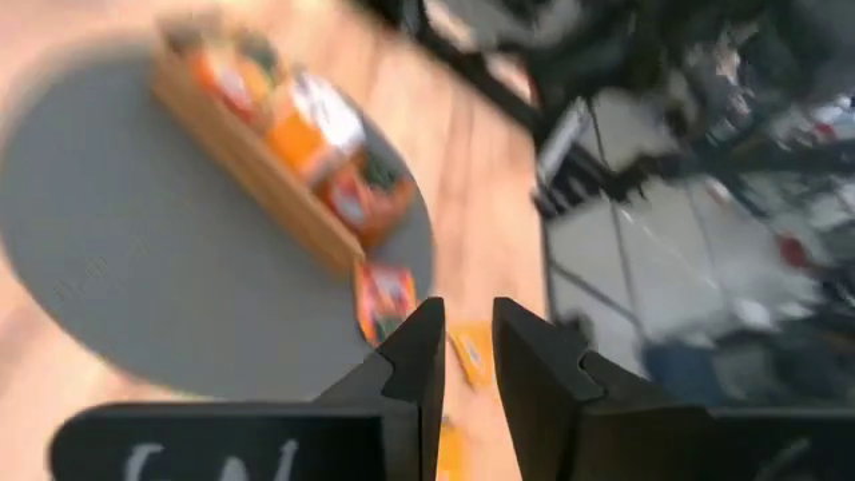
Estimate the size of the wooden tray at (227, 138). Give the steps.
Physical size ≈ 23.3 cm
Edges: (153, 64), (354, 265)
Apparent size = √((354 − 153)² + (265 − 64)²) = 284 px
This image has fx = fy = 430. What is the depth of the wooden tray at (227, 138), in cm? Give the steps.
Distance from the camera = focal length × physical size ÷ apparent size = 430 × 23.3 ÷ 284 = 35.3 cm
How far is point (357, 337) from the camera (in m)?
0.389
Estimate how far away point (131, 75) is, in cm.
36.7
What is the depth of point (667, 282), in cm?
315.8
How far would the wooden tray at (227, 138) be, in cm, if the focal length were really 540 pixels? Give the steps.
Distance from the camera = focal length × physical size ÷ apparent size = 540 × 23.3 ÷ 284 = 44.3 cm
